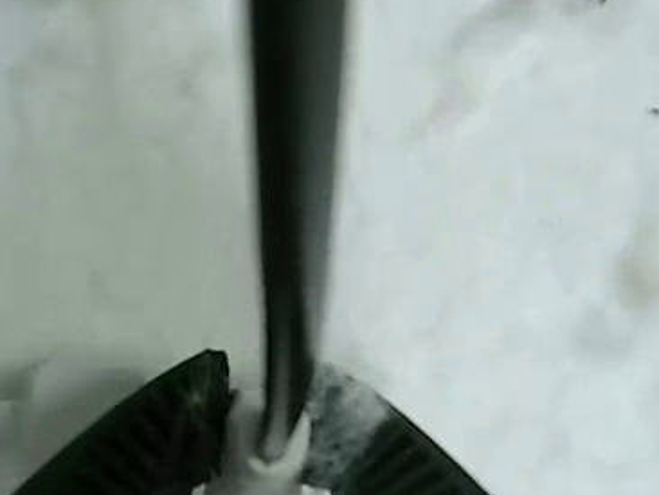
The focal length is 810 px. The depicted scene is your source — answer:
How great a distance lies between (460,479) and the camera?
10.5 centimetres

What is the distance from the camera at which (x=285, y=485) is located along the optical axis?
0.116 meters

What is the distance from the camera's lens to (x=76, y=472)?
102mm

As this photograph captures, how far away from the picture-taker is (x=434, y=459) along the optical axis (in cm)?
10.8

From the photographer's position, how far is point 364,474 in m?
0.109

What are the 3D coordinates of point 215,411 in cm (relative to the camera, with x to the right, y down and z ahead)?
(-1.8, 2.5, 12.3)

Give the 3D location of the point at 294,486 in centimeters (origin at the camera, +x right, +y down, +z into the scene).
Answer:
(-0.5, 3.5, 11.7)

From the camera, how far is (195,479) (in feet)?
0.385

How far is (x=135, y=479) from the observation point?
10.2 cm

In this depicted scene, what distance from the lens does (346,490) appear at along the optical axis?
10.7 cm

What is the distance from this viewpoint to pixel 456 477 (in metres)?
0.105
